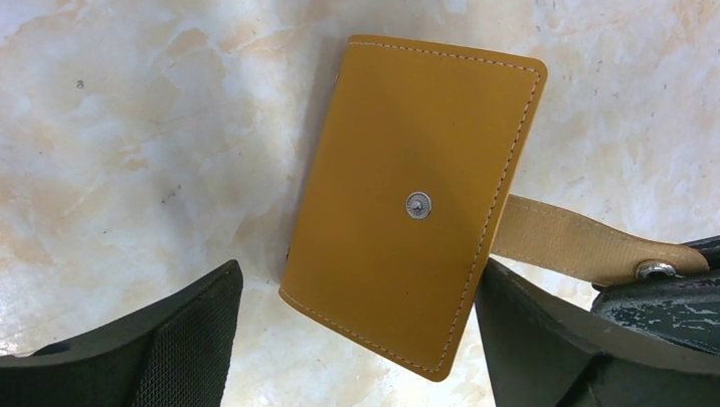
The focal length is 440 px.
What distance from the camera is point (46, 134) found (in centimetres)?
13.7

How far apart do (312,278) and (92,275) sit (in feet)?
0.254

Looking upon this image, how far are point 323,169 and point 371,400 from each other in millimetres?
127

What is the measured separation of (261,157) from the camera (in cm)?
16.8

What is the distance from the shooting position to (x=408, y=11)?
180 millimetres

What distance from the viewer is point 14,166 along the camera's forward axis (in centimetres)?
13.5

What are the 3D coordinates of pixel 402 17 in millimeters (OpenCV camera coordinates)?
(18, -76, 180)

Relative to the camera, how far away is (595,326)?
88mm

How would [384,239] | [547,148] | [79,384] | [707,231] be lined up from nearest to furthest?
1. [79,384]
2. [384,239]
3. [547,148]
4. [707,231]

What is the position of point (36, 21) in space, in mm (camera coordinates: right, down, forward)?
(-97, -55, 130)

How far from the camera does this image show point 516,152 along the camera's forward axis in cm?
12.8

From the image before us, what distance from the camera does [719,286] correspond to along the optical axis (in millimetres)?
112

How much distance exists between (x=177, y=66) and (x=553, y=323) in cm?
13.8

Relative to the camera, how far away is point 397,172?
146mm

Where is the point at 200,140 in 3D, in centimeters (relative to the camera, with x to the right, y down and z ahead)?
(-5.7, -2.3, 15.7)

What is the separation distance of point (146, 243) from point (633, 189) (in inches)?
10.80

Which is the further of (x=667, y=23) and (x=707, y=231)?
(x=707, y=231)

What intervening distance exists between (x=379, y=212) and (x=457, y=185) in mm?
28

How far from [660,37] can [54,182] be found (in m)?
0.307

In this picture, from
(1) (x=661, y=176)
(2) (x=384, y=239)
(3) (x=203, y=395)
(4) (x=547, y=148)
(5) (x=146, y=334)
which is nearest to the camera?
(5) (x=146, y=334)

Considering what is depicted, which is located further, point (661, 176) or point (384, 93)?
point (661, 176)

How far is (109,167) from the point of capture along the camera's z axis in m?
0.146

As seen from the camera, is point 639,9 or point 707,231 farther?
point 707,231
